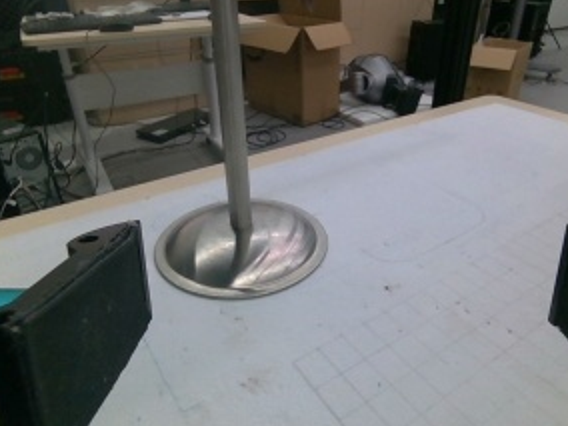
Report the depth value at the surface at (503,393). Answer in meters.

Approximately 0.249 m

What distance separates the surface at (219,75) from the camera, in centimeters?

Approximately 31.4 cm

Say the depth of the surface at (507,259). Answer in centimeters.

Approximately 35.7 cm

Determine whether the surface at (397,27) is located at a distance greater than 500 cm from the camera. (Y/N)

N

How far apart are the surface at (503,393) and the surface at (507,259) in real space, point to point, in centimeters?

Approximately 14.0 cm

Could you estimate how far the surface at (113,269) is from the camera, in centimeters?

Approximately 7.7 cm

